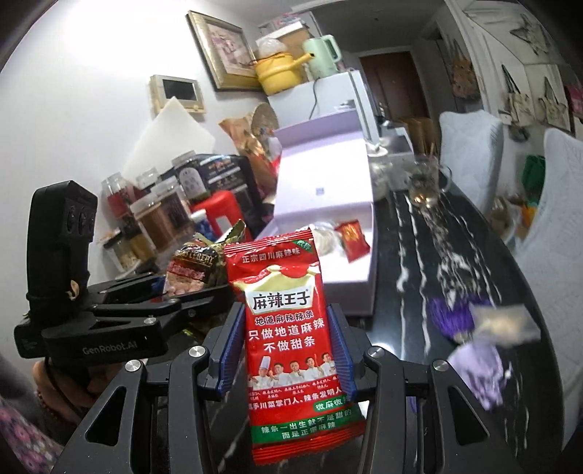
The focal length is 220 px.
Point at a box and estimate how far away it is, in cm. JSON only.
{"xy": [324, 177], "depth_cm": 47.2}
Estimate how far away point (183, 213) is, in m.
0.405
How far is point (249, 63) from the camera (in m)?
0.919
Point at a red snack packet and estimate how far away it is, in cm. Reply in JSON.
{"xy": [355, 245], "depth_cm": 36.2}
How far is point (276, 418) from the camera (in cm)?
7.9
